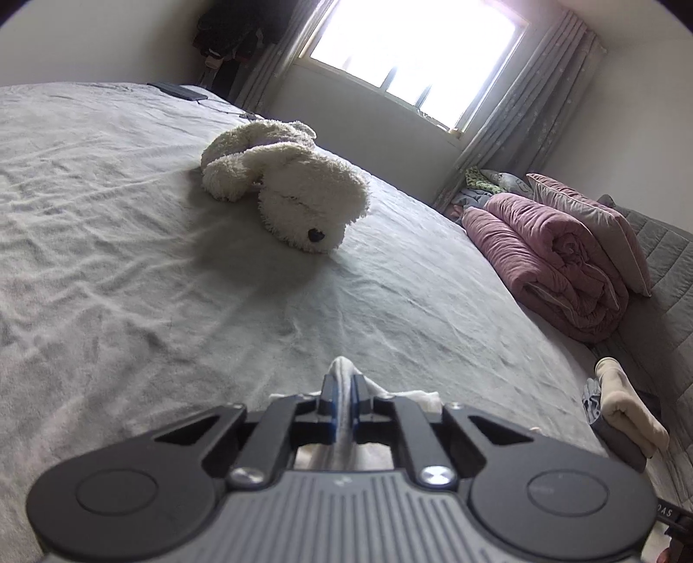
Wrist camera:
**Question:** The surface at <234, 187> is how far from the camera?
1) 625 millimeters 2) 196 millimeters 3) 350 millimeters 4) 110 millimeters
**Answer:** 3) 350 millimeters

**Question:** What's the camera depth reading for the surface at <254, 241>?
1) 321 millimeters 2) 182 millimeters
**Answer:** 1) 321 millimeters

**Question:** Using depth, how far is the surface at <593, 237> from the surface at <254, 241>?
1) 403 millimeters 2) 624 millimeters 3) 965 millimeters
**Answer:** 3) 965 millimeters

**Question:** How far does the camera sit from the surface at <406, 120>?
1) 558 millimeters 2) 290 millimeters 3) 2063 millimeters 4) 1073 millimeters
**Answer:** 3) 2063 millimeters

**Question:** Work out whether the surface at <593, 237> or the surface at <134, 133> is the more distant one.
1) the surface at <593, 237> 2) the surface at <134, 133>
**Answer:** 1) the surface at <593, 237>

**Question:** Camera-to-surface at <228, 74> range?
1) 1831 millimeters 2) 3279 millimeters 3) 10513 millimeters 4) 5871 millimeters
**Answer:** 1) 1831 millimeters

**Question:** Estimate depth: the surface at <170, 95>.
1) 928 millimeters 2) 1879 millimeters
**Answer:** 1) 928 millimeters

**Question:** What's the as-the-crow-flies distance from the surface at <170, 95> to the surface at <134, 133>?
1) 1541 millimeters 2) 789 millimeters
**Answer:** 2) 789 millimeters

